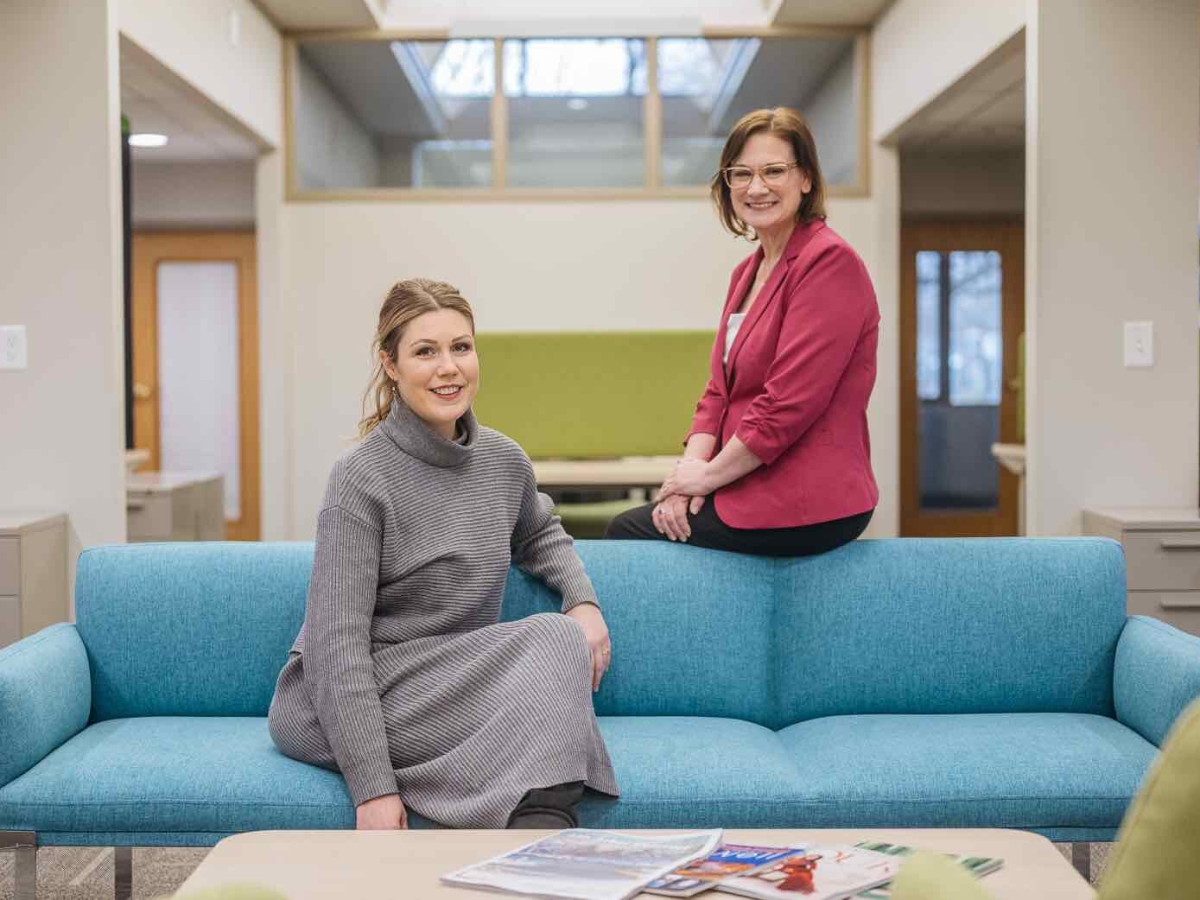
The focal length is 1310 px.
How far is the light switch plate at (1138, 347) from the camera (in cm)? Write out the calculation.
Opposite edges: (1138, 321), (1138, 367)
Actual size ~ 12.4 cm
Apparent size = 367 - 321 = 46 px
Distance from the camera = focal length * actual size / apparent size = 1310 * 12.4 / 46 = 353.1 cm
